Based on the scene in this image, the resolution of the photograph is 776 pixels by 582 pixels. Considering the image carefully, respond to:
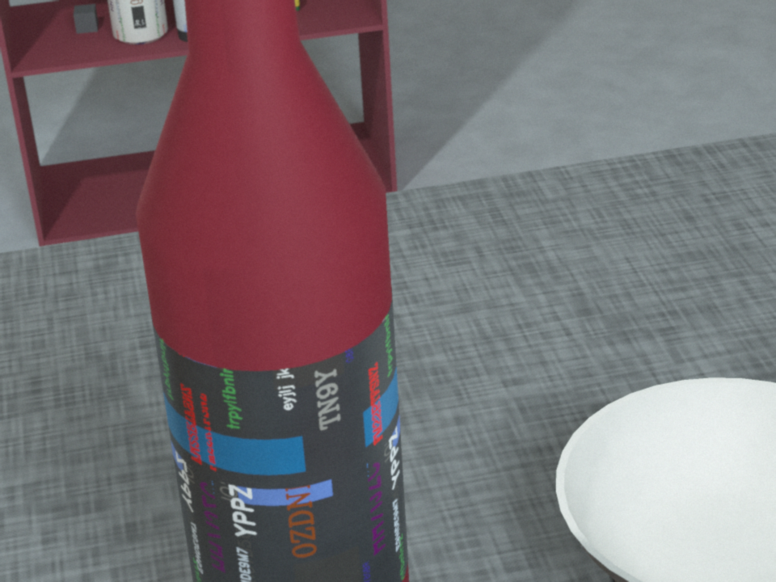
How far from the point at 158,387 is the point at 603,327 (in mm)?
204

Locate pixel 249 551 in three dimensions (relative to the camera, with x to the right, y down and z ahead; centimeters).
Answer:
(-4.5, 8.4, 53.3)

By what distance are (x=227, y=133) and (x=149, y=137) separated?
212.6cm

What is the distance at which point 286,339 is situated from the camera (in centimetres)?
48.6

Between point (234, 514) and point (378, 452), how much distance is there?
0.164 ft

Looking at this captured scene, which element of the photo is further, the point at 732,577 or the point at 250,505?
the point at 732,577

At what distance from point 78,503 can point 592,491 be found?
0.209 metres

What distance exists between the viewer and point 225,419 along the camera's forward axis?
19.88 inches

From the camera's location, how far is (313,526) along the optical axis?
0.526 m

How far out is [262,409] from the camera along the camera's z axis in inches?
19.66

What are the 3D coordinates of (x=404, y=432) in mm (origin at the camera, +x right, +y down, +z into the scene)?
(7, 60, 706)

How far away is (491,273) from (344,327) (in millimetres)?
320

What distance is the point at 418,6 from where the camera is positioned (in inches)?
115.00

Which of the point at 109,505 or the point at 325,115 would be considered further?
the point at 109,505

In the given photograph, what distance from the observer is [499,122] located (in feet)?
8.337

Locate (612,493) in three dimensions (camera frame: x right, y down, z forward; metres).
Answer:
(0.087, 0.079, 0.646)

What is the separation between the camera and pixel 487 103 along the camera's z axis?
2595 millimetres

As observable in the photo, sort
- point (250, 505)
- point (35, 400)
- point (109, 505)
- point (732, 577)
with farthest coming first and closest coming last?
1. point (35, 400)
2. point (109, 505)
3. point (732, 577)
4. point (250, 505)

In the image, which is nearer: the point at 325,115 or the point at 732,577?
the point at 325,115

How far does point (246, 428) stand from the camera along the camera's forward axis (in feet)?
1.654

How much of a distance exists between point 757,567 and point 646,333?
0.533 feet

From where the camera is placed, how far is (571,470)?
2.073 ft

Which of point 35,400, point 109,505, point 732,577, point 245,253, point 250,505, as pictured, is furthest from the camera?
point 35,400
